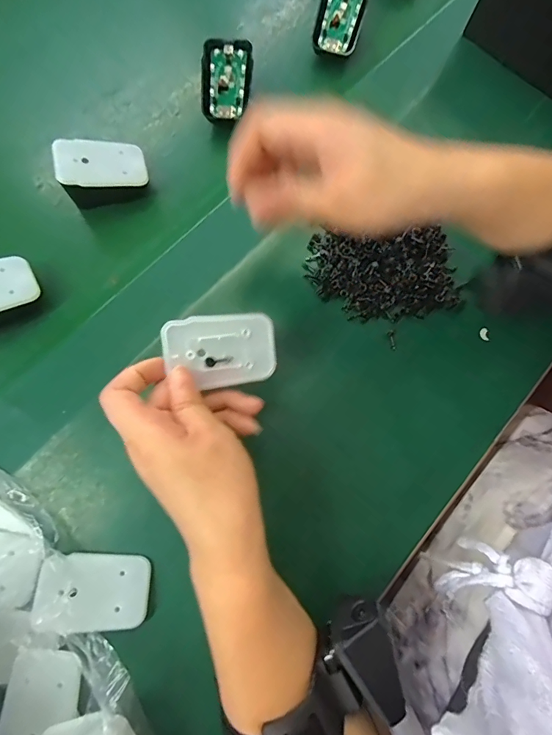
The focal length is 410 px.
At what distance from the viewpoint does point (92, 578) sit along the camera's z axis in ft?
0.87

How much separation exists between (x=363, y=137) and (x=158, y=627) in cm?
32.7

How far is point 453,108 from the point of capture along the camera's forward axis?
0.39 m

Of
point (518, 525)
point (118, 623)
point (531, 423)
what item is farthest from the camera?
point (531, 423)

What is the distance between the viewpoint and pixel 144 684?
0.25 m

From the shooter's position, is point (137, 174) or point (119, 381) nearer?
point (119, 381)

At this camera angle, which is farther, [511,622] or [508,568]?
[508,568]

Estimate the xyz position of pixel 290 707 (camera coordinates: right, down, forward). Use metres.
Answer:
(0.007, 0.170, 0.206)

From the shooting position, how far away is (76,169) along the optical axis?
0.32 m

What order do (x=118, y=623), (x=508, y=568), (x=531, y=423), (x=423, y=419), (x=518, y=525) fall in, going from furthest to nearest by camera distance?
(x=531, y=423)
(x=423, y=419)
(x=518, y=525)
(x=118, y=623)
(x=508, y=568)

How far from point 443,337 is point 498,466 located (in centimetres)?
12.5

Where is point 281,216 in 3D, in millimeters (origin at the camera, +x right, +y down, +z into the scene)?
(3, -83, 227)

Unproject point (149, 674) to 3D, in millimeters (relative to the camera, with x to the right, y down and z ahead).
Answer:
(-79, 191, 257)

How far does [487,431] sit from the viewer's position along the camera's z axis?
347 mm

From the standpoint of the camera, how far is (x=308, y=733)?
204 mm

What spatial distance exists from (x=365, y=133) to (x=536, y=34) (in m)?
0.33

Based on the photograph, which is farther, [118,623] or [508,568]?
[118,623]

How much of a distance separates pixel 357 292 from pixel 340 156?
0.440 ft

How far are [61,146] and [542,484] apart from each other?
465 millimetres

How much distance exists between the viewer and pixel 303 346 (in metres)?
0.38

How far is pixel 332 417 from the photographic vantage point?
0.37 meters

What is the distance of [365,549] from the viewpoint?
324 millimetres

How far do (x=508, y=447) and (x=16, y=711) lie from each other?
42.1cm
